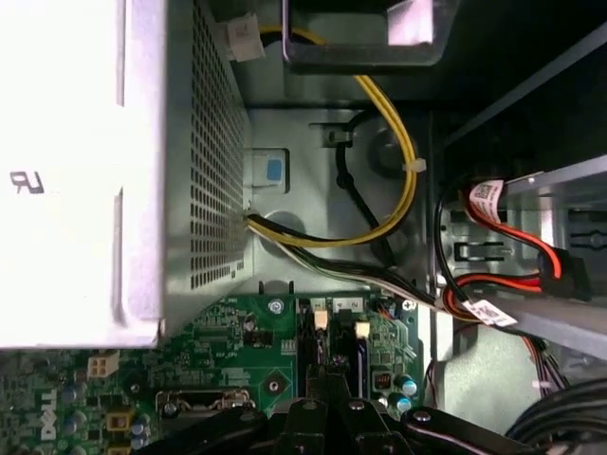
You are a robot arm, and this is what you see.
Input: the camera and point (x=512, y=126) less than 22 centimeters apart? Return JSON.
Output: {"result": true}
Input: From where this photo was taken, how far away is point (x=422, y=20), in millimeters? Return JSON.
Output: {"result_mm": 72}
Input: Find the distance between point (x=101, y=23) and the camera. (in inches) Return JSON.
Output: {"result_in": 2.6}
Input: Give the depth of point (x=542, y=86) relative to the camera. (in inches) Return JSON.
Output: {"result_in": 5.1}
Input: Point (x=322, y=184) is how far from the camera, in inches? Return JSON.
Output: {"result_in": 8.7}
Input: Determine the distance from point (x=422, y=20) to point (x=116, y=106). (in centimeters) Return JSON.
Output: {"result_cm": 5.9}
